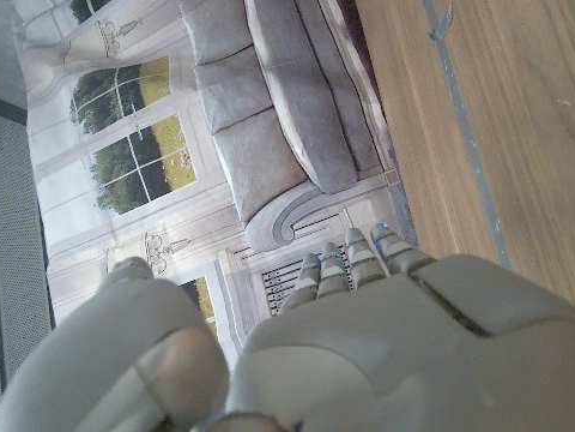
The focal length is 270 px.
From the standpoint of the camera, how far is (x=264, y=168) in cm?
58.0

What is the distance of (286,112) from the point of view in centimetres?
57.4

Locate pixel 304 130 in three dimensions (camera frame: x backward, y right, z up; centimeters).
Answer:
(-56.5, 3.6, 16.5)

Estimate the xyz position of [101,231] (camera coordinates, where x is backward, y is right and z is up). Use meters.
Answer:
(-0.649, -0.456, -0.034)

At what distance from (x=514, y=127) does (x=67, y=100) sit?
919 millimetres

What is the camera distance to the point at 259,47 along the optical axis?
2.106ft

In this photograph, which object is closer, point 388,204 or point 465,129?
point 465,129

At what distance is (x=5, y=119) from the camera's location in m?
1.31

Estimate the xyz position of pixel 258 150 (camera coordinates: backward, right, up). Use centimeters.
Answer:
(-58.1, -6.4, 13.0)

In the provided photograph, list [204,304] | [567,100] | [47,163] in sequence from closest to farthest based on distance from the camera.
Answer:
[567,100], [204,304], [47,163]

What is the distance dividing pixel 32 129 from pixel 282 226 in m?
0.72

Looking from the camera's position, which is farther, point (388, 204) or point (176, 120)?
point (176, 120)

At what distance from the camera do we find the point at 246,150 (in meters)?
0.58

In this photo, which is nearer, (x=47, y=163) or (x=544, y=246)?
(x=544, y=246)

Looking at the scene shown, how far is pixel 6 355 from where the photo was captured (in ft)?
3.45

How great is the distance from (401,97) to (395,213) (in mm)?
198

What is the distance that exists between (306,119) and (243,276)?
33.5cm

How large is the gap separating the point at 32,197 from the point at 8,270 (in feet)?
1.13

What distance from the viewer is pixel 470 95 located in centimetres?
24.1

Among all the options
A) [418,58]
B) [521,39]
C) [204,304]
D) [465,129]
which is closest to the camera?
[521,39]

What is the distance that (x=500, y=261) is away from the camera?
24.9 cm

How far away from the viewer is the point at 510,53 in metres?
0.18

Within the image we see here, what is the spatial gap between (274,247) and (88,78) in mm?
628
